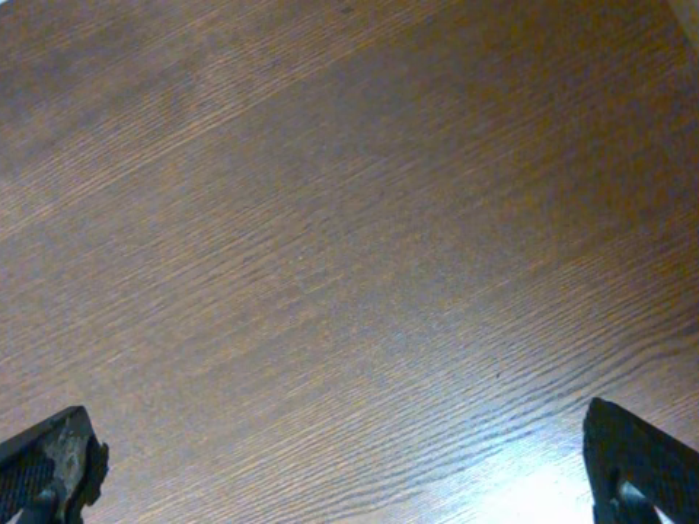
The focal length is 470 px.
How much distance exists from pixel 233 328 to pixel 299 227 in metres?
0.079

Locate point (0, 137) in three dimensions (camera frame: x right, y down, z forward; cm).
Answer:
(-24.0, -8.6, 30.7)

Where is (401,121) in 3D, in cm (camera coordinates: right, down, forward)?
(3.4, -9.4, 31.8)

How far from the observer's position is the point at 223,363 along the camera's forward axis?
30.4 cm

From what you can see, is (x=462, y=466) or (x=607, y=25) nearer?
(x=462, y=466)

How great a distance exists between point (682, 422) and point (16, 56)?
0.506 meters

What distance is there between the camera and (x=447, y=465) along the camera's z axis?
0.306 meters

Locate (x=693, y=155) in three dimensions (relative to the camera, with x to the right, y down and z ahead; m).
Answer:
(0.225, -0.070, 0.322)

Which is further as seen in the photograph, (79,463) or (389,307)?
(389,307)

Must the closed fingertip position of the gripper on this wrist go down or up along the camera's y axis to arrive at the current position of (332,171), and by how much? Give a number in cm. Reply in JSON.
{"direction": "up", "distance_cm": 9.5}

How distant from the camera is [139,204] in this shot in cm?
30.8

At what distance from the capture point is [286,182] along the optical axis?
313mm

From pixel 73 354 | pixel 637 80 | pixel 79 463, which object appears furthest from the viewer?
pixel 637 80

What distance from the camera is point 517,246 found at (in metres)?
0.315

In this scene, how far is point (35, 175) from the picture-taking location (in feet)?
1.006

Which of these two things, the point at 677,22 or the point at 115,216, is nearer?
the point at 115,216

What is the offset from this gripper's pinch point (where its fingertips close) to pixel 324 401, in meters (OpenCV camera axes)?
(-0.011, 0.055, 0.211)

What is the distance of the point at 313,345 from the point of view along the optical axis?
0.307 metres

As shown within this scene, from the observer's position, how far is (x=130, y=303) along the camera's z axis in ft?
0.997

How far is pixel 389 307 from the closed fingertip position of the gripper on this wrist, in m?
0.218

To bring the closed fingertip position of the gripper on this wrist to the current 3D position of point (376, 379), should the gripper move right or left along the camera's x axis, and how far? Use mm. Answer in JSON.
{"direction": "right", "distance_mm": 23}

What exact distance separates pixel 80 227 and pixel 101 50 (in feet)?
0.407

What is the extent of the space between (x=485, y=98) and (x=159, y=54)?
0.734ft

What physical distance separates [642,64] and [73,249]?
401 millimetres

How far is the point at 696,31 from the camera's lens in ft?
1.058

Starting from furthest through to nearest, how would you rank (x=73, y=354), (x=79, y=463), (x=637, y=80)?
(x=637, y=80)
(x=73, y=354)
(x=79, y=463)

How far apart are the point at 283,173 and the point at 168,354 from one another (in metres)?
0.141
